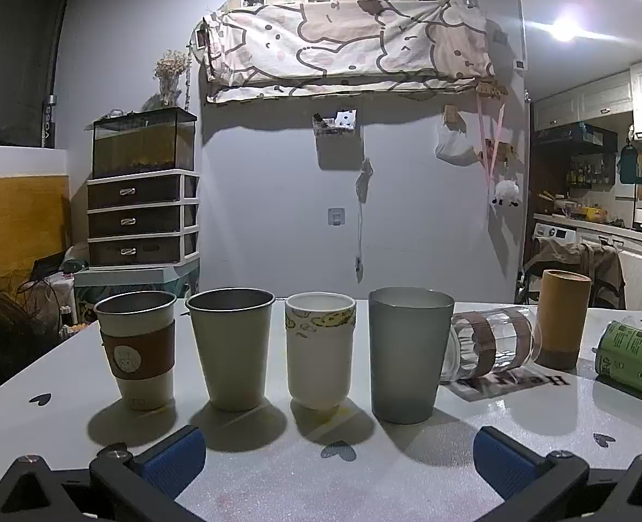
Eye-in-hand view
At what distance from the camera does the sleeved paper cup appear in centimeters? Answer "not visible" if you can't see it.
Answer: Around 32.6 cm
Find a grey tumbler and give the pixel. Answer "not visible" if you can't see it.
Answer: (x=408, y=354)
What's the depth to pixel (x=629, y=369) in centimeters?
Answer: Around 35.5 cm
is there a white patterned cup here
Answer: Yes
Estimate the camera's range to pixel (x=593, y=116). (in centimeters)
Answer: Around 224.0 cm
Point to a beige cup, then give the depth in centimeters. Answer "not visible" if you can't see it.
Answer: (x=231, y=347), 33.5 cm
